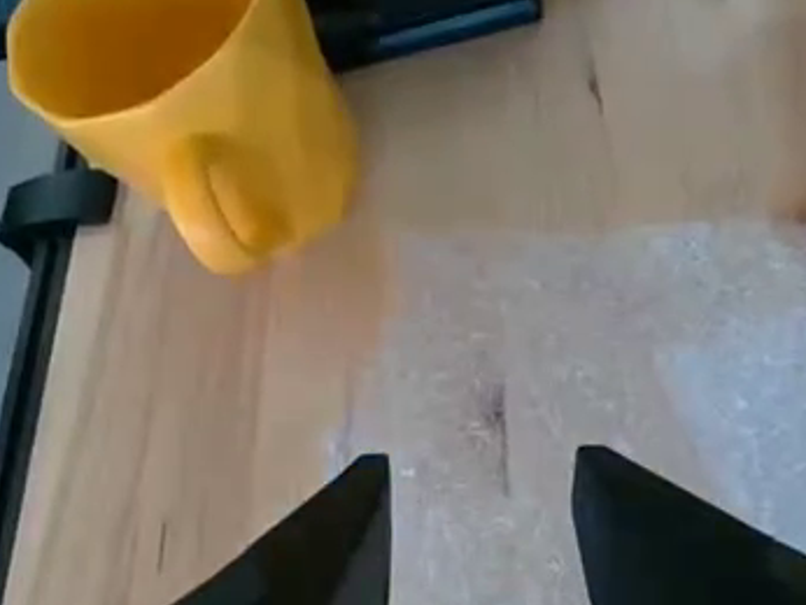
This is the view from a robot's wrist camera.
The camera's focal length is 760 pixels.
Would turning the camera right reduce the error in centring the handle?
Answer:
no
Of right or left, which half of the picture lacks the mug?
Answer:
right
